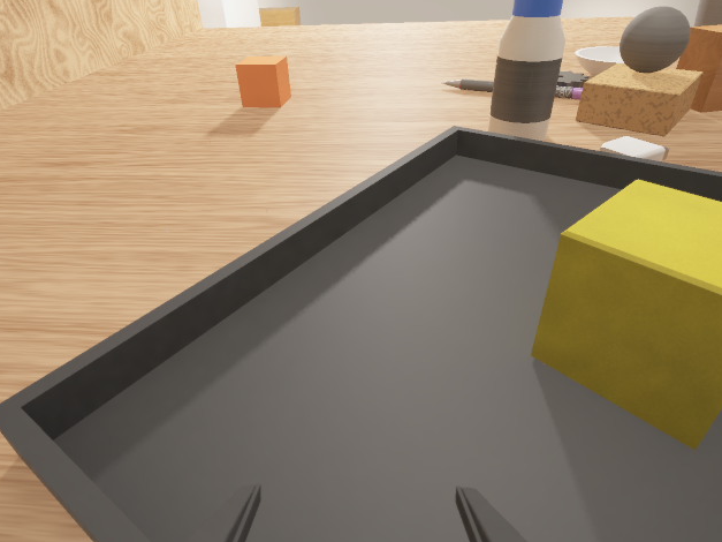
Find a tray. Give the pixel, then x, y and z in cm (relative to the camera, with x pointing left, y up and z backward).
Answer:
(378, 377), at (-0.6, -3.5, -15.2)

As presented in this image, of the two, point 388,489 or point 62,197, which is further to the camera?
point 62,197

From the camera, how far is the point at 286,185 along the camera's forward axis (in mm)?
286

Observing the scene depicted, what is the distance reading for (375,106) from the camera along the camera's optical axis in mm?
420

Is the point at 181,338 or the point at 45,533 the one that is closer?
the point at 45,533

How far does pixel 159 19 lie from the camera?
2.438ft

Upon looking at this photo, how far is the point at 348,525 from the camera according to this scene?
11.4 cm

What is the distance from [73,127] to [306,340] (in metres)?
0.36

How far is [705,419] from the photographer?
121 mm

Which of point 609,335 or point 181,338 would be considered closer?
point 609,335

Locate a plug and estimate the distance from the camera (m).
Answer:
(636, 149), 0.283 m

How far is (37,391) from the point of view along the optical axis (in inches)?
5.11

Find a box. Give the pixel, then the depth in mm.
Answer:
(638, 99), 333 mm

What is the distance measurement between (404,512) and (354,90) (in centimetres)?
42.9

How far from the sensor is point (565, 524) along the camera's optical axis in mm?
113

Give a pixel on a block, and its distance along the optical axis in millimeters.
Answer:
[644, 307], 121 millimeters

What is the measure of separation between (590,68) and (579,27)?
0.37 meters

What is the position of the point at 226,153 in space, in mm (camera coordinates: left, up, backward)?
(97, 84, -334)

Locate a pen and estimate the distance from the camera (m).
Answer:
(487, 88), 0.442 m

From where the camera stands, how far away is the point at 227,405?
145 mm

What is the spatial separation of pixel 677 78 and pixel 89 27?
640 mm

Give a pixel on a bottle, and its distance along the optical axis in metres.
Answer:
[527,67], 0.302 metres

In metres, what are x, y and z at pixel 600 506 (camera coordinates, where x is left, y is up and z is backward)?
(-0.059, -0.058, -0.116)
